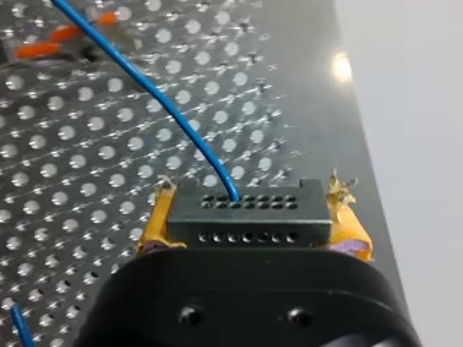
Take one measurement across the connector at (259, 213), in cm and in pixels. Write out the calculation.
Physical span: about 4.4 cm
Endpoints: (168, 214), (329, 213)
Span in the image = sqrt((329 - 168)^2 + (214 - 213)^2) = 161 px
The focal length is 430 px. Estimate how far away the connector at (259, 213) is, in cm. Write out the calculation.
Depth = focal length * physical span / span in the image = 430 * 4.4 / 161 = 11.8 cm
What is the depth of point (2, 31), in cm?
27.4
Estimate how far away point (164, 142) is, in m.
0.291
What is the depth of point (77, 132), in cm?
28.7
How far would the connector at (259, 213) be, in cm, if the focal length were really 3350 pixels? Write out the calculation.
Depth = focal length * physical span / span in the image = 3350 * 4.4 / 161 = 91.6 cm
